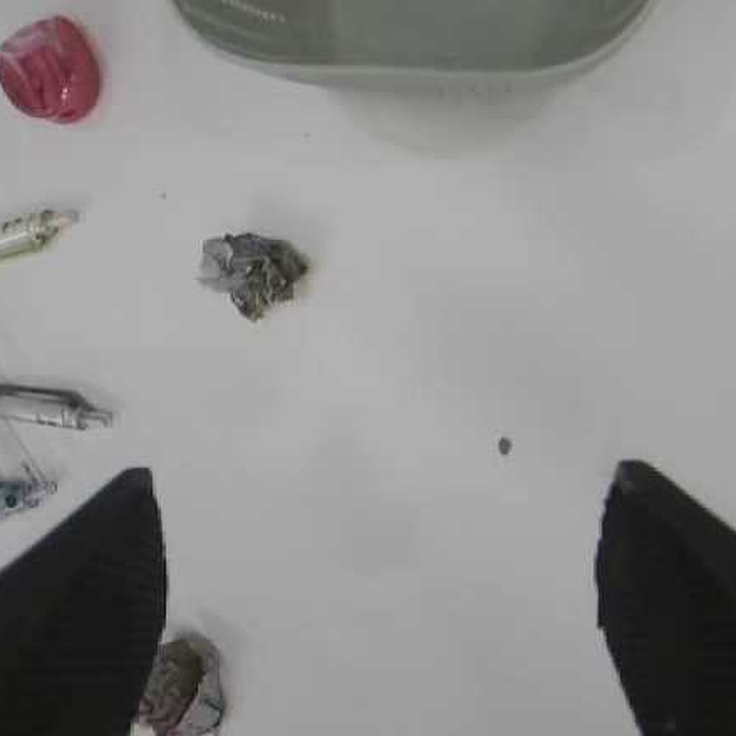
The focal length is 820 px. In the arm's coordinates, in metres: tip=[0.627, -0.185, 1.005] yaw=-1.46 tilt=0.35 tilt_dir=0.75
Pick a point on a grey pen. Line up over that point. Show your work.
Grey pen: pixel (20, 404)
Going straight down, the gripper lands at: (479, 301)
Error right in the image: about -0.198 m
Error up in the image: about -0.048 m
Image right, in the arm's axes = (cos(yaw), sin(yaw)) = (cos(-1.46), sin(-1.46)) = (0.111, -0.994)
Image up, in the arm's axes = (-sin(yaw), cos(yaw)) = (0.994, 0.111)
Move = error right * image right + error up * image up = -0.198 * (0.111, -0.994) + (-0.048) * (0.994, 0.111) = (-0.070, 0.191) m
Target = tip + move = (0.627, -0.185) + (-0.070, 0.191) = (0.557, 0.006) m
Distance to move = sqrt((-0.070)^2 + 0.191^2) = 0.203 m
Lined up to begin with (within 0.02 m)? 0.203 >= 0.02, so no
